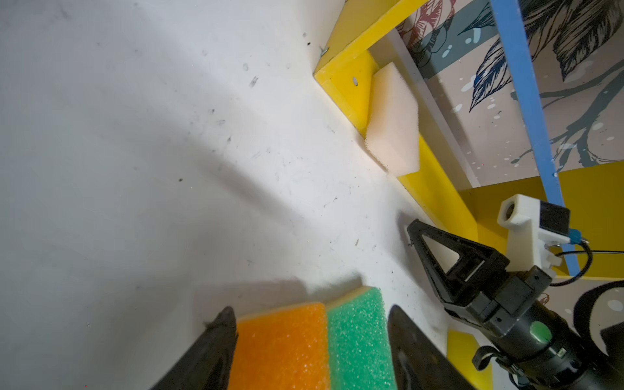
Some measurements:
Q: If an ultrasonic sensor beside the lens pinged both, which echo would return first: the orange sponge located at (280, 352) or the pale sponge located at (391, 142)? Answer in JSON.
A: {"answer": "the orange sponge"}
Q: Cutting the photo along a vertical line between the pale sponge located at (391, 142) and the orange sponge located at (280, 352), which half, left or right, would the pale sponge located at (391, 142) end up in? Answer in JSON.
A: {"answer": "right"}
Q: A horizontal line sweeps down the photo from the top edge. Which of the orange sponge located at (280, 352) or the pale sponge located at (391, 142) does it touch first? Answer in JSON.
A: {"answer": "the pale sponge"}
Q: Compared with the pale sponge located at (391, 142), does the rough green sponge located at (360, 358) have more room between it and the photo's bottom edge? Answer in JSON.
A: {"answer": "no"}
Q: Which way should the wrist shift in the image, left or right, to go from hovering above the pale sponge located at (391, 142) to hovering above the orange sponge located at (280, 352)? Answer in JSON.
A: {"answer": "left"}
